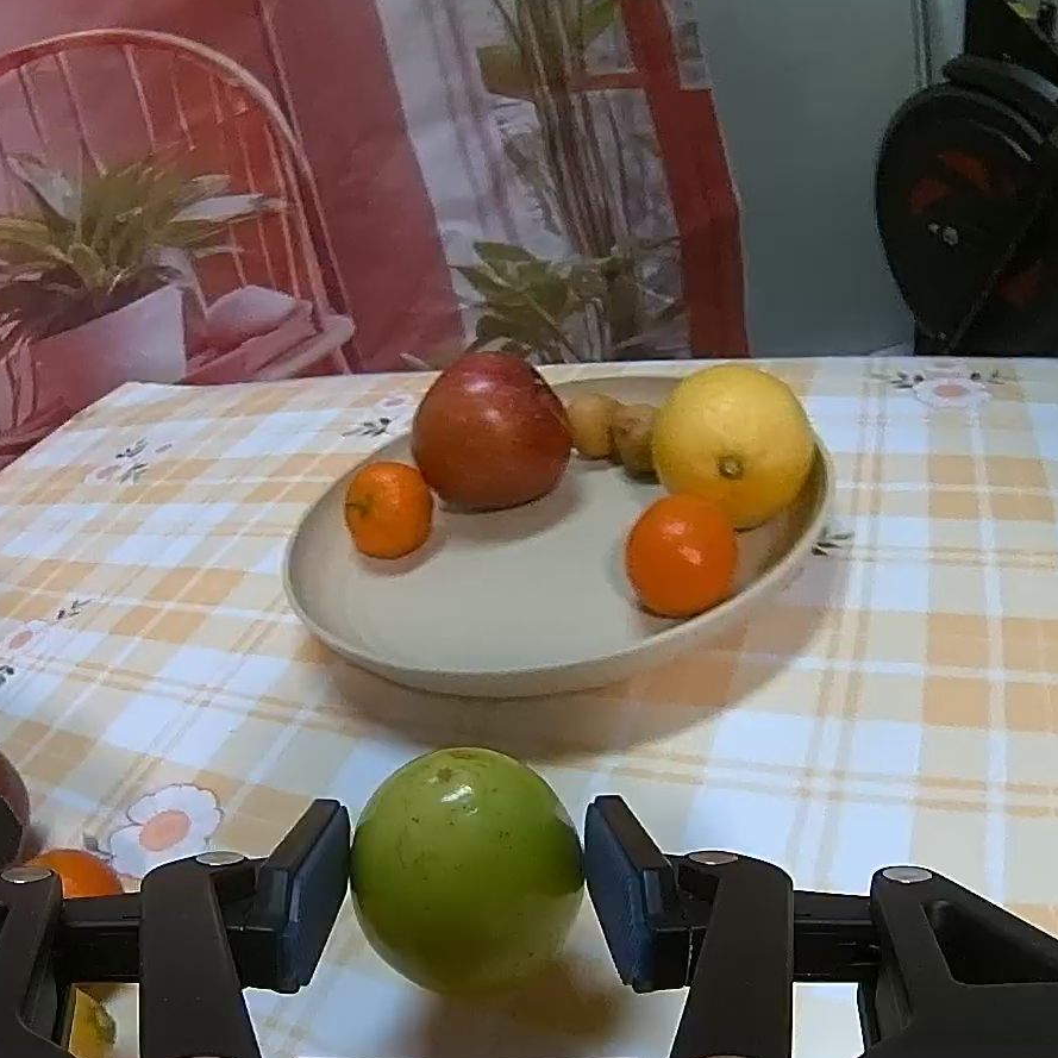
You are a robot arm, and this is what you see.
Scanning this photo from top to bottom, which do you reach first, the red apple at (490, 433) or the green apple at (467, 850)?
the red apple
If the robot pushed the lemon at (734, 445) sideways toward the red apple at (490, 433), would it push to the left or right, as seen by the camera?
left
If you slide a sheet of paper up over the printed photo from its bottom edge, which of the lemon at (734, 445) or the green apple at (467, 850) gets hidden first?
the green apple
Sliding the red apple at (490, 433) toward the lemon at (734, 445)? Push it left or right, as the camera sees it?
right
